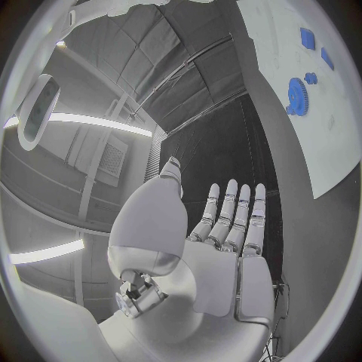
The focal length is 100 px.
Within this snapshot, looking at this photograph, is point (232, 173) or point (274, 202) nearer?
point (274, 202)

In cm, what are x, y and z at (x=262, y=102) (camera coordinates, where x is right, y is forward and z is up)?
(35.7, 32.5, 28.3)

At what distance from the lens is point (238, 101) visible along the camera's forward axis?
83.1 cm

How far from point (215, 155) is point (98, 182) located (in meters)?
2.383

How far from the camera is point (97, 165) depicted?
1.715 meters

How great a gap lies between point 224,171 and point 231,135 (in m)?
0.283

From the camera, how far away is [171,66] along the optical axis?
0.773m

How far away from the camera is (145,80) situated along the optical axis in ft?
2.959

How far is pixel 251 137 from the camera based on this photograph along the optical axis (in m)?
0.716

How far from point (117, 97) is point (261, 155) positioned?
3.213 metres

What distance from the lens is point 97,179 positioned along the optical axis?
5.971ft

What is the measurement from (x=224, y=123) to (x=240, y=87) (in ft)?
1.304

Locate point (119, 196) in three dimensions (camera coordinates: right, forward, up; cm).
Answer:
(-147.9, 214.2, -28.1)

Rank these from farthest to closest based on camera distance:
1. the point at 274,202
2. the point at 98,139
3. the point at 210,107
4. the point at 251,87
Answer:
the point at 98,139, the point at 210,107, the point at 274,202, the point at 251,87

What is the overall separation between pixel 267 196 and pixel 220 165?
1.442 feet

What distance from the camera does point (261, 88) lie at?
28.6 cm

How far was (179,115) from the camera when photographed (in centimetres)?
129.9

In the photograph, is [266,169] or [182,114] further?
[182,114]

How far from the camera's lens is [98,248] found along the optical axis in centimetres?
160.5

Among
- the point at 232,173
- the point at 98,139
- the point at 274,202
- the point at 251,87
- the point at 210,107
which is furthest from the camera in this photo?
the point at 98,139

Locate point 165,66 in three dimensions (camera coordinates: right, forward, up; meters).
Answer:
(-0.171, 0.776, 0.915)

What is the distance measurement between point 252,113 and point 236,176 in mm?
496

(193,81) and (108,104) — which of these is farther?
(108,104)
